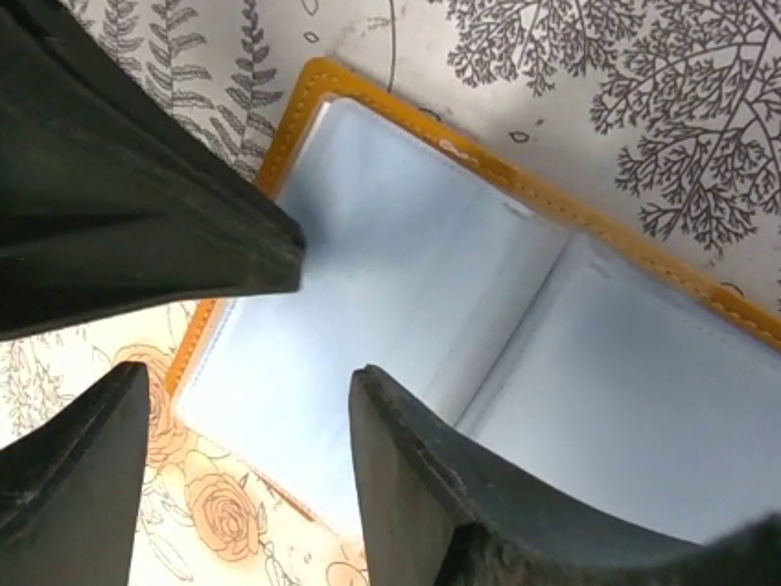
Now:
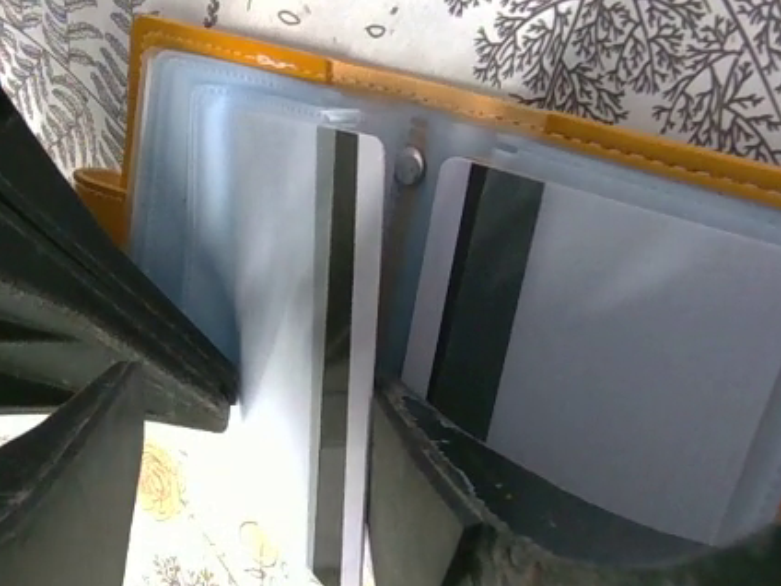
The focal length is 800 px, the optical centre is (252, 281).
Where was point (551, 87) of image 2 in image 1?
[688, 201]
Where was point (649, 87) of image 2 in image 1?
[777, 210]
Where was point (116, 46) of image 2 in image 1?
[230, 118]
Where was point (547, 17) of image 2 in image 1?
[688, 145]
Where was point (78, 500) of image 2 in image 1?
on the gripper
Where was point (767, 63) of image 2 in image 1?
out of view
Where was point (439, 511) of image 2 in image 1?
on the gripper
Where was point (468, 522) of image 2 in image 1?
on the gripper
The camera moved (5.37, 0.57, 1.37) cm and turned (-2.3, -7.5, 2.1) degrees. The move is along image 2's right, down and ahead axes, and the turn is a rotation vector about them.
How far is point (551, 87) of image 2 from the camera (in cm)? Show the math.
In image 1: (688, 201)
Lens distortion: small
Without the rotation = (688, 201) rotated by (2.3, 7.5, -2.1) degrees = (834, 141)
Disparity in x = 834 - 551 = 283 px
Pixels from centre = 834 - 252 = 582 px
Depth = (focal length * move right - pixels from centre * move ahead) / disparity = (800 * 5.37 - 582 * 1.37) / 283 = (4296 - 797.34) / 283 = 3498.66 / 283 = 12.4 cm
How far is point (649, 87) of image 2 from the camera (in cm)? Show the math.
In image 1: (777, 210)
Lens distortion: small
Without the rotation = (777, 210) rotated by (2.3, 7.5, -2.1) degrees = (941, 145)
Disparity in x = 941 - 649 = 292 px
Pixels from centre = 941 - 252 = 689 px
Depth = (focal length * move right - pixels from centre * move ahead) / disparity = (800 * 5.37 - 689 * 1.37) / 292 = (4296 - 943.93) / 292 = 3352.07 / 292 = 11.5 cm
